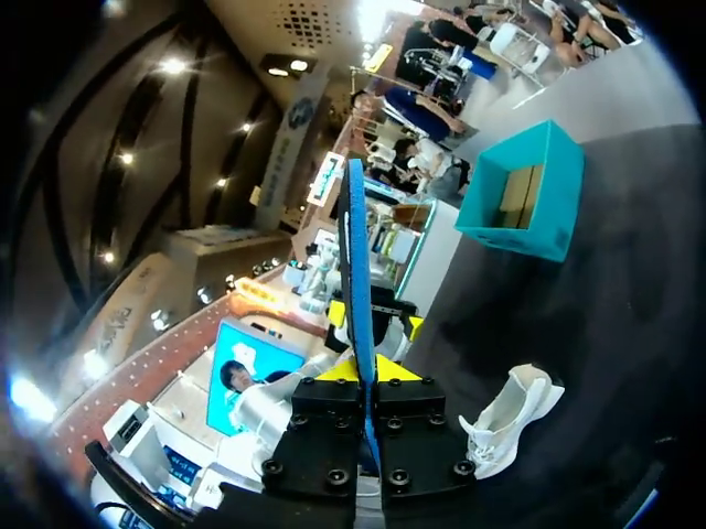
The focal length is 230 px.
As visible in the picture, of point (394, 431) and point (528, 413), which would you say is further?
point (528, 413)

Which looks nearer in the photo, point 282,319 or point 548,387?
point 548,387

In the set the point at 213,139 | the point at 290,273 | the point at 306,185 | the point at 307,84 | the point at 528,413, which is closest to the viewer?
the point at 528,413

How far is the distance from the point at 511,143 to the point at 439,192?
179.6 centimetres

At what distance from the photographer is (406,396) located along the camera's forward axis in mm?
75

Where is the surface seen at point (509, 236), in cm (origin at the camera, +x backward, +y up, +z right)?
(-45.2, 7.8, 31.5)

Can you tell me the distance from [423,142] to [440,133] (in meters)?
0.710

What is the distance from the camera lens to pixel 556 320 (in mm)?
350

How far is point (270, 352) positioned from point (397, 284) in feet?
3.242

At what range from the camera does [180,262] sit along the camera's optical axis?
3914 millimetres

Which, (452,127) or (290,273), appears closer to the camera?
(452,127)

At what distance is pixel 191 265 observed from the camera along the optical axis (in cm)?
403.2

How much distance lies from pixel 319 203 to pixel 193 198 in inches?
140.68

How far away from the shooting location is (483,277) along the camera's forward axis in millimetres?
683

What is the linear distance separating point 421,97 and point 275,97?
6.073 m

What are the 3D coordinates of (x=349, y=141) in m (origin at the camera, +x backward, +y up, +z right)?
(-5.943, 3.738, -0.579)

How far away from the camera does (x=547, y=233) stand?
35.3 cm

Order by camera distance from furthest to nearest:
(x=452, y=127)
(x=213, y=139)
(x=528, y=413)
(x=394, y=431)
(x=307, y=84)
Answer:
(x=307, y=84) > (x=213, y=139) > (x=452, y=127) > (x=528, y=413) > (x=394, y=431)

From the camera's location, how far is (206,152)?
4091mm

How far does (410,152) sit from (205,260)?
4.636 metres

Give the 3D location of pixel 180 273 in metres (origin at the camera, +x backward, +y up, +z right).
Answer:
(-3.803, -0.059, -4.086)

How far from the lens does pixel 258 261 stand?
6.189 m

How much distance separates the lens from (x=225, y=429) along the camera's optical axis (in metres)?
1.368
